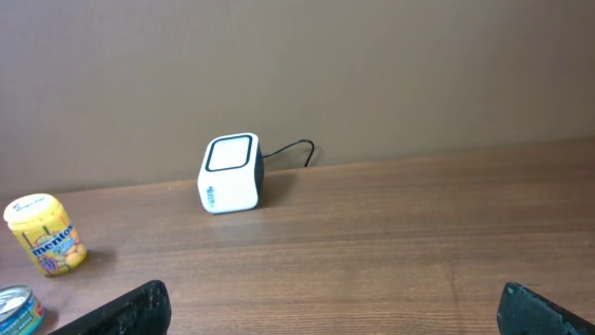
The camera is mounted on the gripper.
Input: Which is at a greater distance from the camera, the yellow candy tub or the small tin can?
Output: The yellow candy tub.
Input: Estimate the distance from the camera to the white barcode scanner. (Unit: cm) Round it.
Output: 52cm.
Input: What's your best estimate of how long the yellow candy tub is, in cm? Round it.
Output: 11cm.
